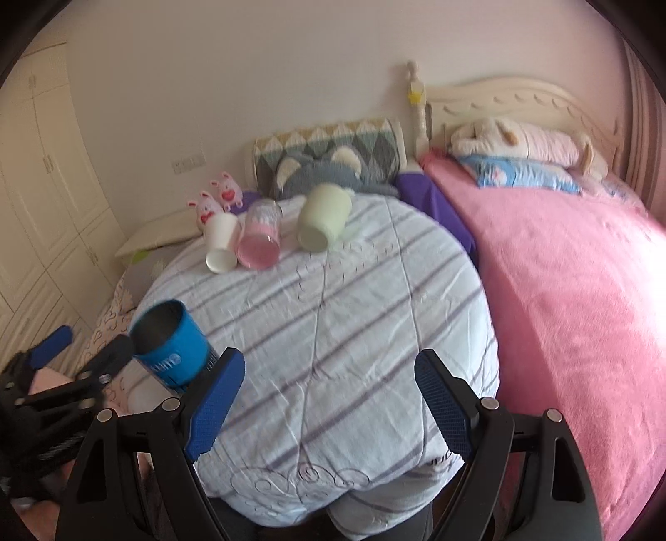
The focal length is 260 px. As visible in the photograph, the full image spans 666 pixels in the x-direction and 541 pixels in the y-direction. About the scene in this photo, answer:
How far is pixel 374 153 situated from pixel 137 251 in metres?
1.44

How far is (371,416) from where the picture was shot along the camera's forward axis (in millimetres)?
201

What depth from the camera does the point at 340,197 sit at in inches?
15.97

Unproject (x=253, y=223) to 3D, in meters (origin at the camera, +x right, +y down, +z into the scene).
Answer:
(-0.116, -0.097, 0.383)

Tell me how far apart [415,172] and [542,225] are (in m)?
0.58

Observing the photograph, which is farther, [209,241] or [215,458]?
[209,241]

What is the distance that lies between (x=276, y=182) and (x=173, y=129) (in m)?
0.86

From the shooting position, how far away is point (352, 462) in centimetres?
17.7

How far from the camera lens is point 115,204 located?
1.49 metres

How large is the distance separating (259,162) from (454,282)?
110.6cm

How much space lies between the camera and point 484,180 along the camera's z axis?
2.687 feet

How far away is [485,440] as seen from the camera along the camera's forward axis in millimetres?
54

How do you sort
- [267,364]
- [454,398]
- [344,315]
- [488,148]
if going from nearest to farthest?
[454,398], [267,364], [344,315], [488,148]

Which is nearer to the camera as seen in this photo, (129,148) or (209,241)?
(209,241)

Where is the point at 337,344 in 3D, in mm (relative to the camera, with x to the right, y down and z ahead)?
(10, 62, 267)

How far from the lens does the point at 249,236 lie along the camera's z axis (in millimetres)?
363

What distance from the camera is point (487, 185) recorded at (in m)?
0.82

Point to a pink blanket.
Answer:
(562, 291)
